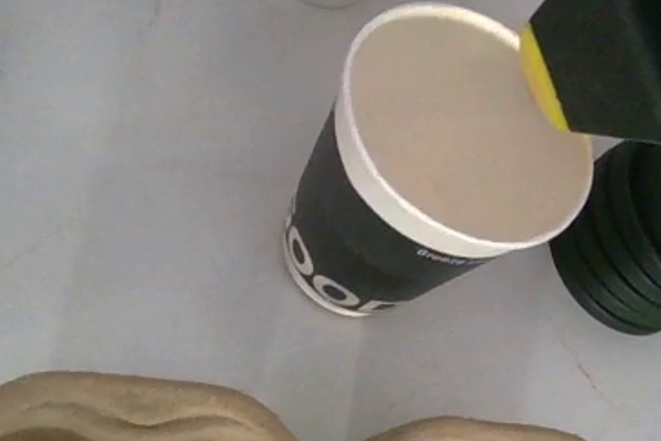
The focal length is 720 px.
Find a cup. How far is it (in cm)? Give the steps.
Pixel: (474, 194)
Endpoints: (363, 29), (467, 270)
Span in pixels = √((467 − 363)² + (270 − 29)²) = 262 px
True span ≈ 7.9 cm
Distance from the camera = focal length × true span ÷ span in pixels = 720 × 7.9 ÷ 262 = 21.7 cm
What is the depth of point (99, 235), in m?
0.274
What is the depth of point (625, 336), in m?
0.353
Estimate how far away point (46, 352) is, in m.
0.251
